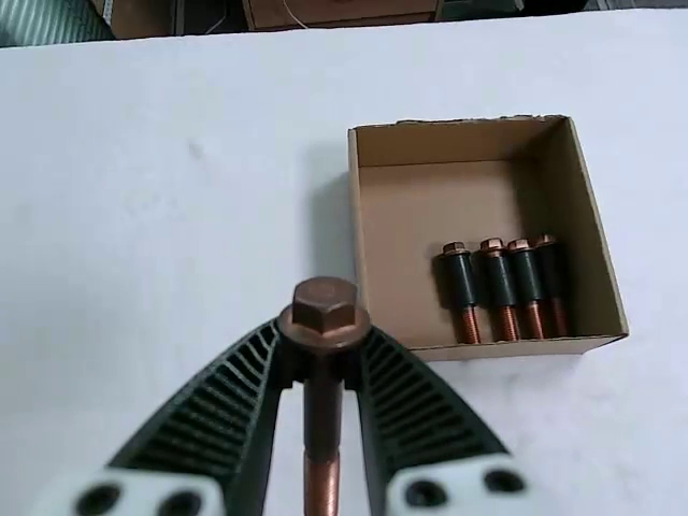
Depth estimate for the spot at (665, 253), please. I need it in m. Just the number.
0.363
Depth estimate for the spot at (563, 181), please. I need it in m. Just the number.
0.364
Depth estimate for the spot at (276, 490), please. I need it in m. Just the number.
0.294
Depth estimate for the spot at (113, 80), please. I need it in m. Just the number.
0.444
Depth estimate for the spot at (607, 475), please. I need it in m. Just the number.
0.300
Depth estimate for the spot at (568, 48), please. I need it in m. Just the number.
0.467
